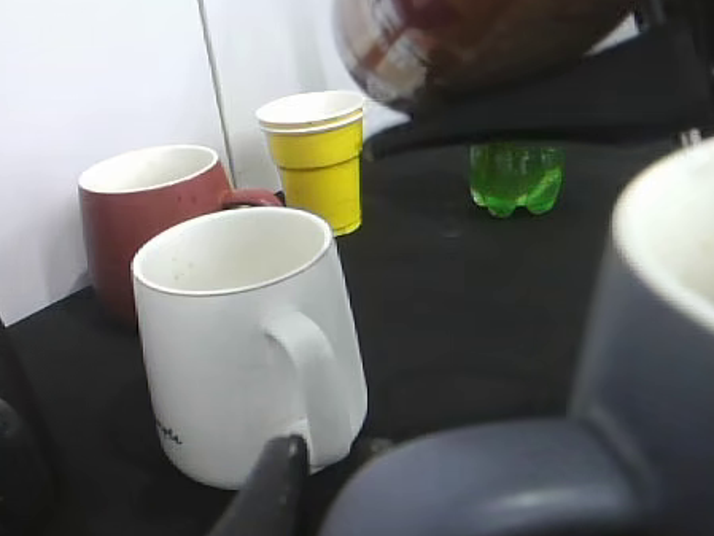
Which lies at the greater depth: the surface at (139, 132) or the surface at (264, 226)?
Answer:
Probably the surface at (139, 132).
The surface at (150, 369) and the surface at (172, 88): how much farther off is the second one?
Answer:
Roughly 23.9 cm farther from the camera.
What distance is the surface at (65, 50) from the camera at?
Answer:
About 46.9 cm from the camera.
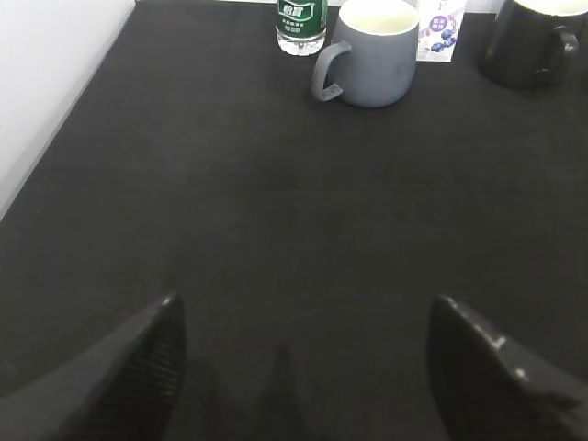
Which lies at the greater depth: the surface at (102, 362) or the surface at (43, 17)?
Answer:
Probably the surface at (43, 17).
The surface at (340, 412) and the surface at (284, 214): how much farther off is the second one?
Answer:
Roughly 10.1 cm farther from the camera.
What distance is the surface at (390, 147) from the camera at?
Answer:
About 42.8 cm from the camera.
